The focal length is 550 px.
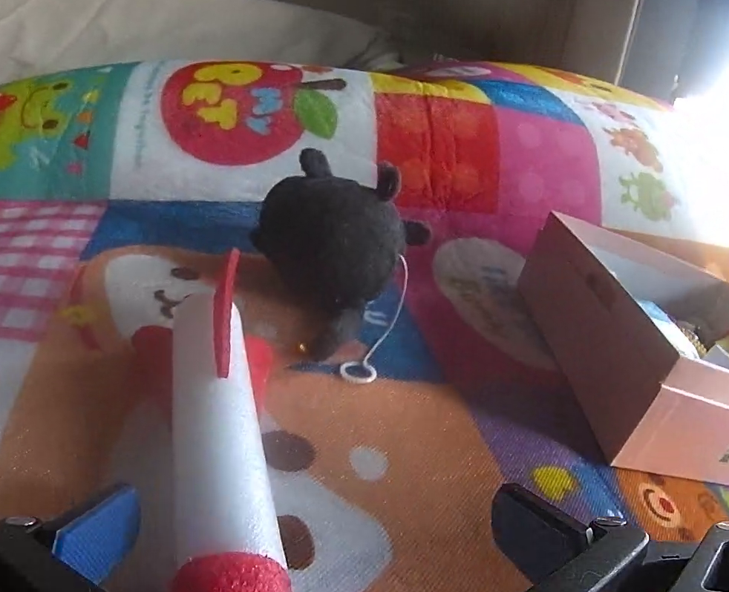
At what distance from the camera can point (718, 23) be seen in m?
1.285

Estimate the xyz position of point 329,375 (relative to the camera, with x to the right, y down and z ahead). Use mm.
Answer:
(-16, 37, 257)

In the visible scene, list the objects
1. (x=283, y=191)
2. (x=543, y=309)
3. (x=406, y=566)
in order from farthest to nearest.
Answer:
(x=543, y=309) > (x=283, y=191) > (x=406, y=566)

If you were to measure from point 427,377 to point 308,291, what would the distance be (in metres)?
0.080

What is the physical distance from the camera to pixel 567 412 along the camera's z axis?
11.24 inches

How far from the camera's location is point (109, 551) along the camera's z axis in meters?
0.103

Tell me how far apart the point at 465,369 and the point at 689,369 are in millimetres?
121

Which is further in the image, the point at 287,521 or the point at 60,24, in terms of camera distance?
the point at 60,24

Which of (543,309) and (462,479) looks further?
(543,309)

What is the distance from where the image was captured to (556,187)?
1.449 feet

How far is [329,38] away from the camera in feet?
3.127

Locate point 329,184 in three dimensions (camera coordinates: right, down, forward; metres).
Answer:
(-0.018, -0.062, 0.303)

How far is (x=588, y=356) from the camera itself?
11.83 inches

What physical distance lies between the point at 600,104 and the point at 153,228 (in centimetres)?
45.8

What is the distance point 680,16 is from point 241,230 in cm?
108.5

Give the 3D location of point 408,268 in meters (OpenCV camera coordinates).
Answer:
(0.032, -0.020, 0.399)

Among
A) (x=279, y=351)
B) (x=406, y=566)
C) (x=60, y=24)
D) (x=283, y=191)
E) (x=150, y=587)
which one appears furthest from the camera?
(x=60, y=24)

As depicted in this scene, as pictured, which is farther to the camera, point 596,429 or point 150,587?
point 596,429

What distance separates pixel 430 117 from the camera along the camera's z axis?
42.5 centimetres

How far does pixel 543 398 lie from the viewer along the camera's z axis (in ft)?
0.960

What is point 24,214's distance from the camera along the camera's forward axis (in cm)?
33.5

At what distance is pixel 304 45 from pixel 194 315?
2.858ft

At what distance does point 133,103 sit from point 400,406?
0.321 m
